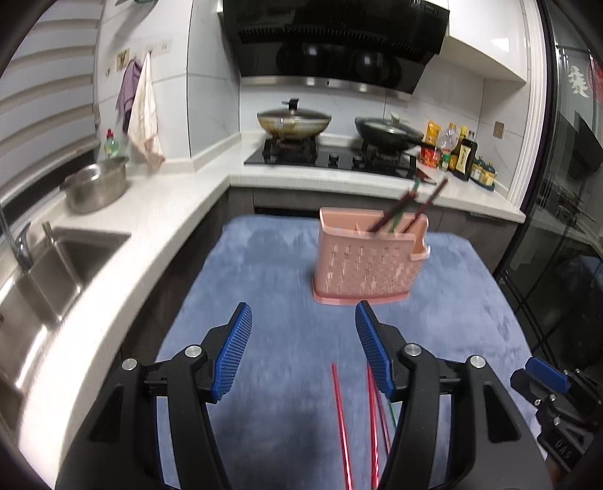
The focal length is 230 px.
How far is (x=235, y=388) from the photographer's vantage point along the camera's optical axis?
0.26 m

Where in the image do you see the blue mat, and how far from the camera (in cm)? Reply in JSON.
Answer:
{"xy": [263, 286], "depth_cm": 41.4}

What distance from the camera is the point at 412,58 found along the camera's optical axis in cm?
71.8

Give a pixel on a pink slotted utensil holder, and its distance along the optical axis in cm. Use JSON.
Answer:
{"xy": [371, 259], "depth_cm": 33.6}

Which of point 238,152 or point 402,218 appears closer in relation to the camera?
point 402,218

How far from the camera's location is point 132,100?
508mm

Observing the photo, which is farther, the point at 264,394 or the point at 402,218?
the point at 402,218

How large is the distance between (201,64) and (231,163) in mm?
418

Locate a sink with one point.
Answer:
[56,264]

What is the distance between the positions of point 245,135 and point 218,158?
0.40 meters

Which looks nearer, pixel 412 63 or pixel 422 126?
pixel 412 63

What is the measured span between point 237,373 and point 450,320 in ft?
1.25

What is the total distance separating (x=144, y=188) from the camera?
2.035 feet

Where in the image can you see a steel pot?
[96,183]

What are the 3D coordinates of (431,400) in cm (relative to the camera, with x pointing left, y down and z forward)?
(-3.8, 4.6, 4.9)

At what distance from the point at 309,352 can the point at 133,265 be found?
340mm

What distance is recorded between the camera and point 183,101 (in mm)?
578

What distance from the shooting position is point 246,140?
119.2cm

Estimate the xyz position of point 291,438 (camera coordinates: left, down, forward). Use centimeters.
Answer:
(1.3, 23.6, 20.8)

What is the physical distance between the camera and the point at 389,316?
0.37 meters

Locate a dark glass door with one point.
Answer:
(565, 225)

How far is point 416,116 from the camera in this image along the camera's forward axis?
1055 mm
